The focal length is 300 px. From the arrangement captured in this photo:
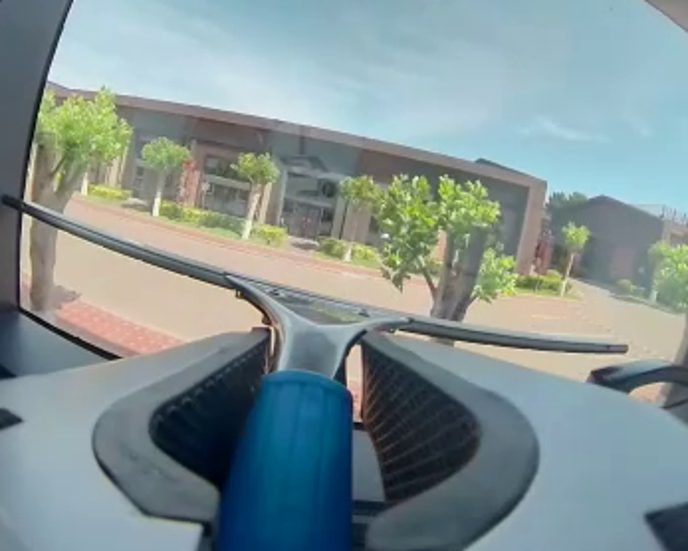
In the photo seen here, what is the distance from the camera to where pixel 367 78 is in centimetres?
26.5

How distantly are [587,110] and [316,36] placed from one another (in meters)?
0.34

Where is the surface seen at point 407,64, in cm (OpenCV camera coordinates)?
(7.3, -21.6, 26.0)

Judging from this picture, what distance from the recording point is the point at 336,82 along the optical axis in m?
0.27

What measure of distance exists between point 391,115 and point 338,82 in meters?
0.07

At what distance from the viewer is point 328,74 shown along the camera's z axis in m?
0.26

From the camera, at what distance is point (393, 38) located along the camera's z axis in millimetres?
249

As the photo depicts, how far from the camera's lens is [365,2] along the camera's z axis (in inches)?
9.15

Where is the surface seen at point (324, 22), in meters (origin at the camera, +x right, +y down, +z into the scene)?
(-0.017, -0.264, 0.241)

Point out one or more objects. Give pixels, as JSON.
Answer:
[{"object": "thin dark blade", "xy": [169, 260]}, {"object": "blue handle", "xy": [280, 520]}]

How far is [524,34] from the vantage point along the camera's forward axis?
0.24m

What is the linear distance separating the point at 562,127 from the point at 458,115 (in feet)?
0.44

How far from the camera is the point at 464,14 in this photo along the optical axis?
0.771 ft

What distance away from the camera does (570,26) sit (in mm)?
231

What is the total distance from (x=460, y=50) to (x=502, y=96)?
0.07m
